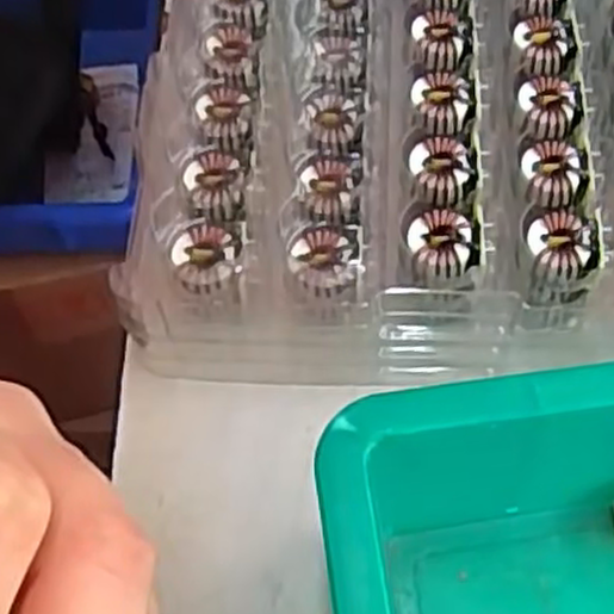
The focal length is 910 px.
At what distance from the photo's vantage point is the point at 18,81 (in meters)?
0.657

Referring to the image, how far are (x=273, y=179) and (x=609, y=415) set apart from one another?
158 millimetres

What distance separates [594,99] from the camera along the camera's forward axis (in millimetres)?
333

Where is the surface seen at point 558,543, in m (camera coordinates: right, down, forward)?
(0.083, 0.079, 0.291)

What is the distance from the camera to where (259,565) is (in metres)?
0.298

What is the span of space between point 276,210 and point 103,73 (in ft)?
1.636

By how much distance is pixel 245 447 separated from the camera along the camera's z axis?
12.69 inches

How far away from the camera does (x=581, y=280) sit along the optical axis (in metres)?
0.298

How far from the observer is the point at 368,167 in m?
0.336

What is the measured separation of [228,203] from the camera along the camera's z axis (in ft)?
1.098

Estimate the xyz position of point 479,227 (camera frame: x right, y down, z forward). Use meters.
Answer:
(0.059, -0.027, 0.306)

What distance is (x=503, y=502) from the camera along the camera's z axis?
0.289 m

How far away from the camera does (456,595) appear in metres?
0.288

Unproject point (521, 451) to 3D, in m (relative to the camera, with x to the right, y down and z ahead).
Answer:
(0.062, 0.042, 0.255)

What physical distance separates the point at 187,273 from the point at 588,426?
0.147 metres
